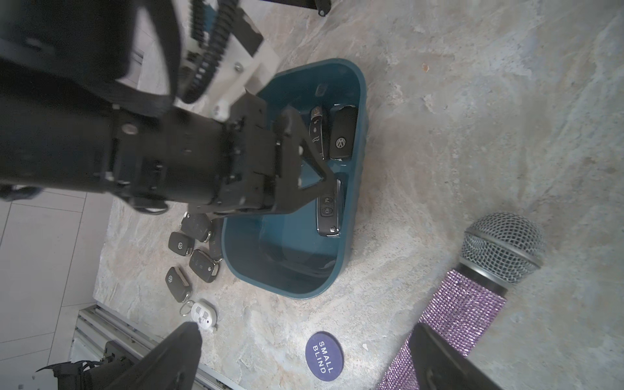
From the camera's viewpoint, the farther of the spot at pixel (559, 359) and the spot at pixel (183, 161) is the spot at pixel (559, 359).
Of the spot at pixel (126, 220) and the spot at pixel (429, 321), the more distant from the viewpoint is the spot at pixel (126, 220).
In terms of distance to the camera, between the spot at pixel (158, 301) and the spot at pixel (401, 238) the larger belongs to the spot at pixel (158, 301).
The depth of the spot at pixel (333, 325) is 26.4 cm.
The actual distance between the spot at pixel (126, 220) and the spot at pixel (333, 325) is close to 60.1 cm.
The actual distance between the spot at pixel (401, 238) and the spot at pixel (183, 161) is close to 21.9 cm.
